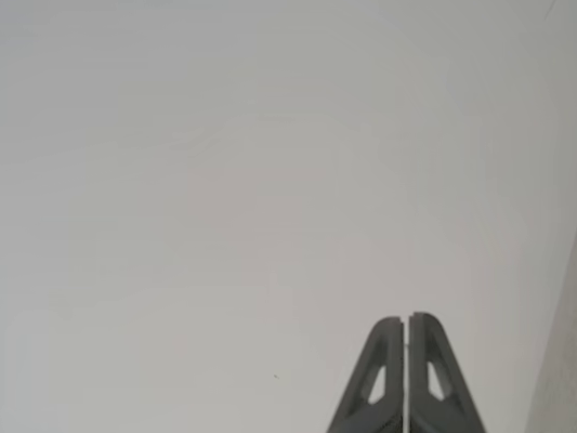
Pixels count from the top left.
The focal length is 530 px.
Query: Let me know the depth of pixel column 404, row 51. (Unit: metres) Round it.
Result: 0.53m.
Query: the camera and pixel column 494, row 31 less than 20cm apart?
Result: No.
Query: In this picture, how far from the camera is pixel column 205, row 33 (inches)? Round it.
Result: 22in.
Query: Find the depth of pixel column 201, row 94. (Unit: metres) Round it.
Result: 0.58m.
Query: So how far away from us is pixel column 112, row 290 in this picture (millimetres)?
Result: 691mm.
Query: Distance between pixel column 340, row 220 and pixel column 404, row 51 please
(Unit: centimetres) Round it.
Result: 20cm.
